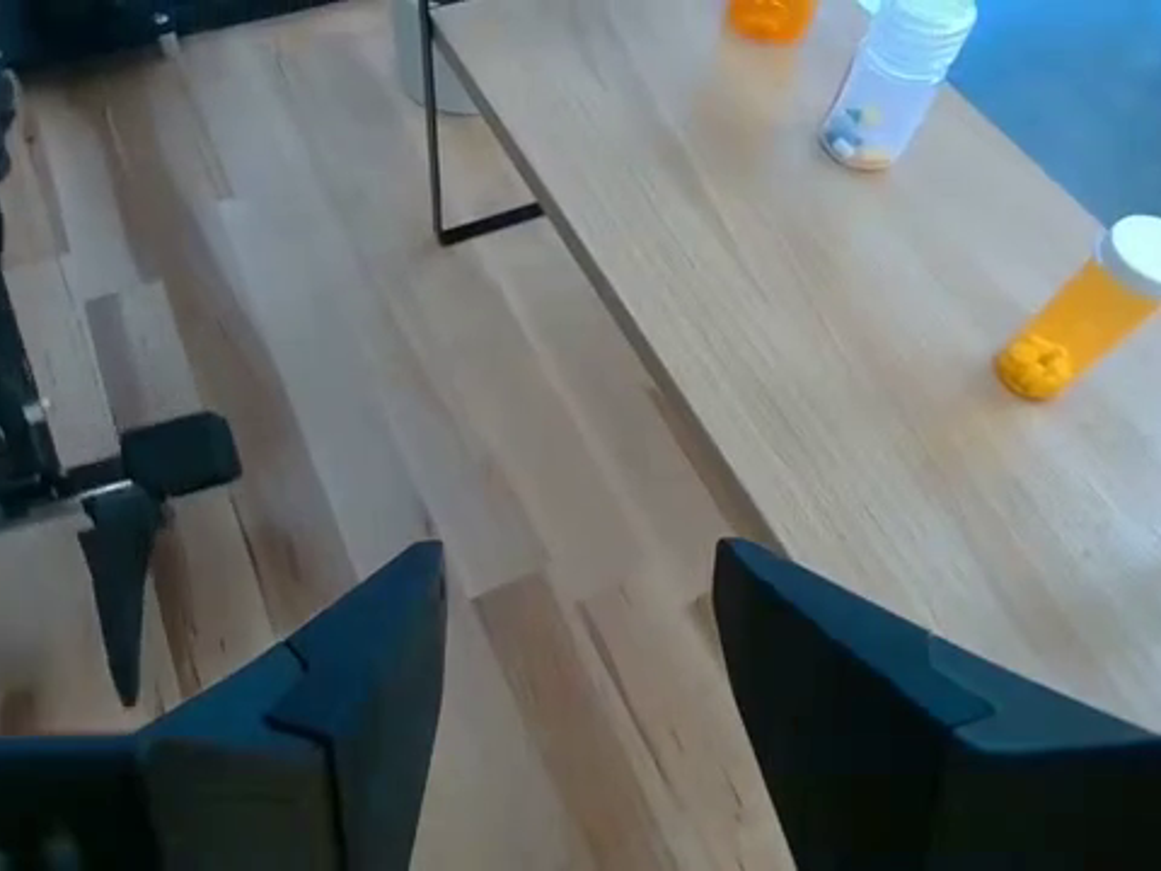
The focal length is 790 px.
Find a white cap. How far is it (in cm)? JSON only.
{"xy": [1150, 252], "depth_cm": 21.3}
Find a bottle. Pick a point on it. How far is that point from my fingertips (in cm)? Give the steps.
Where the fingertips would meet: at (590, 572), depth ≈ 10.9 cm
Bottle: at (908, 49), depth ≈ 27.8 cm
Ahead = object depth - fingertip depth = 27.8 - 10.9 = 16.9 cm
Right of the fingertips ≈ 13.0 cm
Down from the fingertips ≈ -15.8 cm
Distance = √(ahead² + right² + down²) = √(16.9² + 13.0² + (-15.8)²) = 26.5 cm
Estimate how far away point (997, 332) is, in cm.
27.5
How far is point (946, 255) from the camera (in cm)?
29.2
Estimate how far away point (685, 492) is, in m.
0.400
